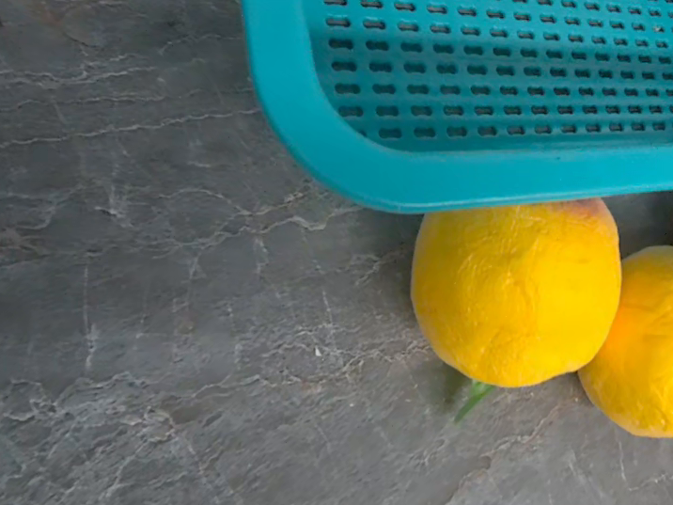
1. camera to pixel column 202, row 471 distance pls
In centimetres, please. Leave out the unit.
22.9
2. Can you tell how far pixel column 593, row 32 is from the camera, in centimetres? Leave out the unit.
29.6
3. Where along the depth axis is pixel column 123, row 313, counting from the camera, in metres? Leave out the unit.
0.231
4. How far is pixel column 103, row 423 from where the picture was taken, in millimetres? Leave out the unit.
226
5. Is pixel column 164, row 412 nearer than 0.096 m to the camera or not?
No.
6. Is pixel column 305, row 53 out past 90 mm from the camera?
Yes.
